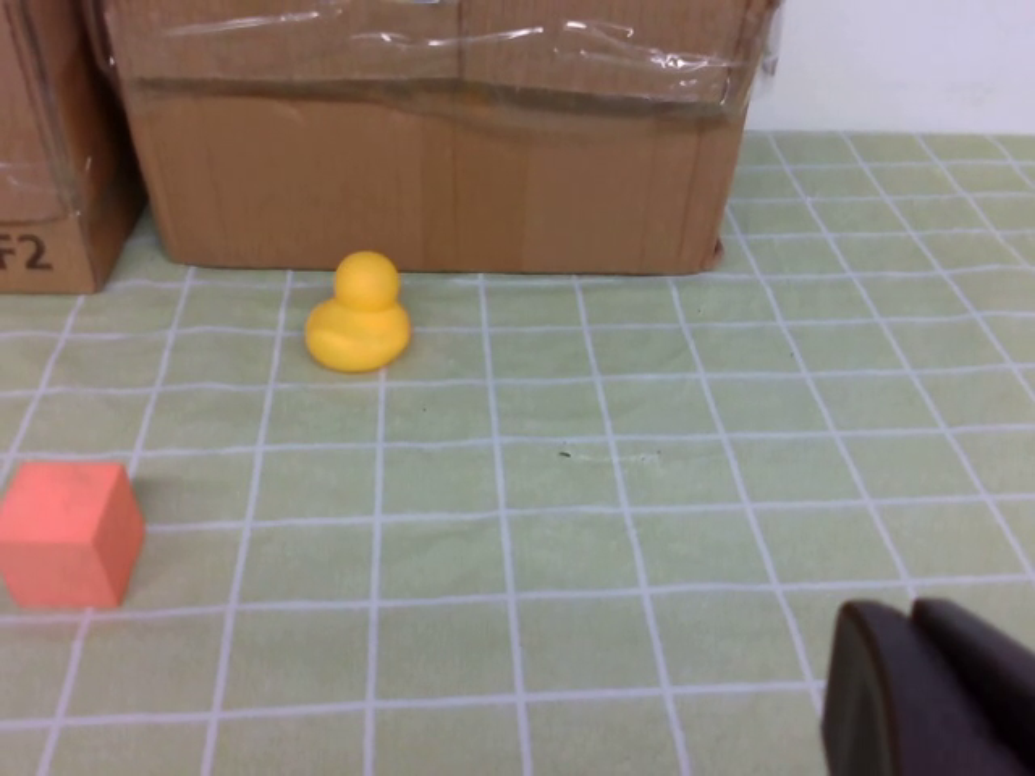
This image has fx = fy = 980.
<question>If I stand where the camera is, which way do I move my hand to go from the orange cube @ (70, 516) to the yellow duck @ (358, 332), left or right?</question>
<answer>right</answer>
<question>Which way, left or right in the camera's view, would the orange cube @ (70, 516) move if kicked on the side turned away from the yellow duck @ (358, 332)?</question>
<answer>right</answer>
